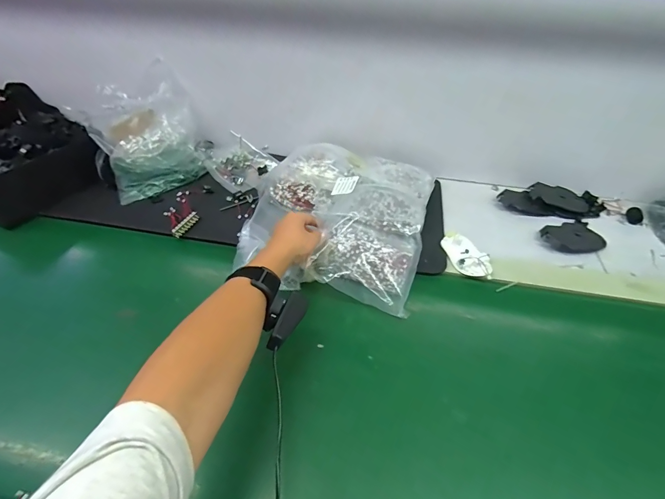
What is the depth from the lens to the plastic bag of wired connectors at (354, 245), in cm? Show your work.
Opposite edges: (242, 227), (416, 270)
True size across the view ~ 31.1 cm
Apparent size = sqrt((416 - 242)**2 + (270 - 227)**2) = 179 px
Focal length ~ 360 px
Depth = focal length * true size / apparent size = 360 * 31.1 / 179 = 62.5 cm
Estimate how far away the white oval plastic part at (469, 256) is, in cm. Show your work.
Opposite edges: (442, 239), (491, 277)
True size across the view ~ 10.5 cm
Apparent size = sqrt((491 - 442)**2 + (277 - 239)**2) = 62 px
Depth = focal length * true size / apparent size = 360 * 10.5 / 62 = 61.0 cm
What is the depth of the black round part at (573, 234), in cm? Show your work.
Opposite edges: (541, 239), (601, 236)
True size across the view ~ 10.7 cm
Apparent size = sqrt((601 - 541)**2 + (239 - 236)**2) = 60 px
Depth = focal length * true size / apparent size = 360 * 10.7 / 60 = 64.2 cm
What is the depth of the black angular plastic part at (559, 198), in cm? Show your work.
Opposite edges: (528, 188), (589, 209)
True size across the view ~ 12.9 cm
Apparent size = sqrt((589 - 528)**2 + (209 - 188)**2) = 65 px
Depth = focal length * true size / apparent size = 360 * 12.9 / 65 = 71.4 cm
